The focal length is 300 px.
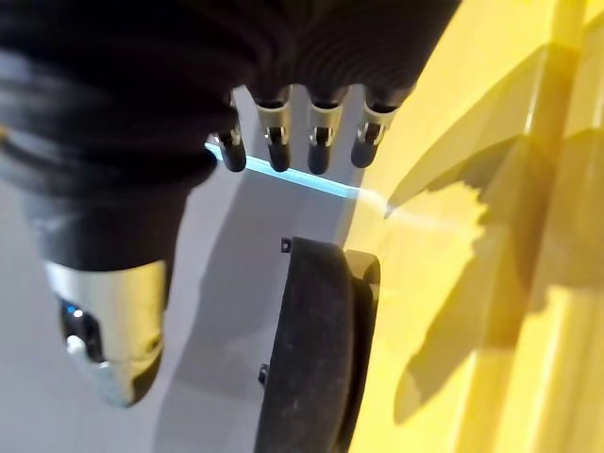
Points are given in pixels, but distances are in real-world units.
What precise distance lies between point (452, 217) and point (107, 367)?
150mm

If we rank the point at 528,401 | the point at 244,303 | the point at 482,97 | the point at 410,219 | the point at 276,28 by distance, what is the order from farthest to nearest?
1. the point at 244,303
2. the point at 410,219
3. the point at 482,97
4. the point at 528,401
5. the point at 276,28

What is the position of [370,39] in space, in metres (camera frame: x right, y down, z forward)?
(0.022, -0.055, 0.081)

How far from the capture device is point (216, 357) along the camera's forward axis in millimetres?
619

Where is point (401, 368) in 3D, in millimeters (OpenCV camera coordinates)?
(60, 67, 157)

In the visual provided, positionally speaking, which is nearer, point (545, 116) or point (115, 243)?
point (115, 243)

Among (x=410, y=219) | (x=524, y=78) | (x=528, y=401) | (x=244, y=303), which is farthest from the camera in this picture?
(x=244, y=303)

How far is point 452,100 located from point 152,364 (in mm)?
212

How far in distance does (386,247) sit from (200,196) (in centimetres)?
52.6

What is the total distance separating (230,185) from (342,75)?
616mm

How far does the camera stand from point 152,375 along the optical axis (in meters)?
0.096

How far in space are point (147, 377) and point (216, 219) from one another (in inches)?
23.39

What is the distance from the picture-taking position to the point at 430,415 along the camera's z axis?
0.389ft

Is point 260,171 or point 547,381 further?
point 260,171

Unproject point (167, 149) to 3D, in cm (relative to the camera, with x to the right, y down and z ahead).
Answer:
(-2.6, -2.0, 6.5)

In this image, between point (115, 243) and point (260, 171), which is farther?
point (260, 171)

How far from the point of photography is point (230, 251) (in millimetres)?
661

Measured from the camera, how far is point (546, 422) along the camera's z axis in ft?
0.266

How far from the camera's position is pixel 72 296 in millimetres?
73

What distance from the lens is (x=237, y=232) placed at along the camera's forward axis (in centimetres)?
67.0

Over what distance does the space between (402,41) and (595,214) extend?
0.247 ft

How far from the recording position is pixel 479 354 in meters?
0.100

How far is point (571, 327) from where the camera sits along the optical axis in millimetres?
83
